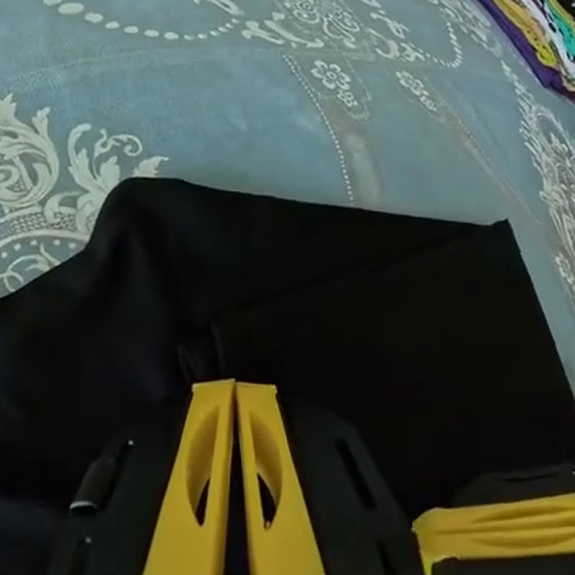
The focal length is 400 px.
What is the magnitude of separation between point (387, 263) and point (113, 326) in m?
0.160

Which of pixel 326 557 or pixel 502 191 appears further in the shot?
pixel 502 191

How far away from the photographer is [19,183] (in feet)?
0.584

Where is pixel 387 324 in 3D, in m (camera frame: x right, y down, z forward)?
(0.056, 0.019, 0.225)

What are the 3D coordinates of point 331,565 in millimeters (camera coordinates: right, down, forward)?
(10, 50, 62)

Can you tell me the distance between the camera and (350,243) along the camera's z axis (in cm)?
23.6

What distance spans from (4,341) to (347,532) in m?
0.149

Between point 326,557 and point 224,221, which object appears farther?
point 224,221

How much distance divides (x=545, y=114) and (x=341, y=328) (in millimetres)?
568

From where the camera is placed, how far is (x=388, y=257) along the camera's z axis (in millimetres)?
245

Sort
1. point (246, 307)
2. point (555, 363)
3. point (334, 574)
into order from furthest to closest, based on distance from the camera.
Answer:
1. point (555, 363)
2. point (246, 307)
3. point (334, 574)

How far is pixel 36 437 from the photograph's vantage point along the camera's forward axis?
132mm

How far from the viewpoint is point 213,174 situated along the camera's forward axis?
0.744ft

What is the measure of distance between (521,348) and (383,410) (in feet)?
0.471

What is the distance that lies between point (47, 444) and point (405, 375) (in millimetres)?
185

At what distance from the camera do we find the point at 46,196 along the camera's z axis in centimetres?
18.1

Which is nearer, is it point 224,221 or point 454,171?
point 224,221

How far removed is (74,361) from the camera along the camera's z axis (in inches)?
5.90

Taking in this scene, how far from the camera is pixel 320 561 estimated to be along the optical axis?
6.2 centimetres

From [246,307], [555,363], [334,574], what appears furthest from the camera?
[555,363]

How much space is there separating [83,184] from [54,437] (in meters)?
0.128

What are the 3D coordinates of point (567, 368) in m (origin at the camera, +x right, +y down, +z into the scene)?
(0.264, 0.058, 0.324)

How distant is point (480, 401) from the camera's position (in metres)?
0.236
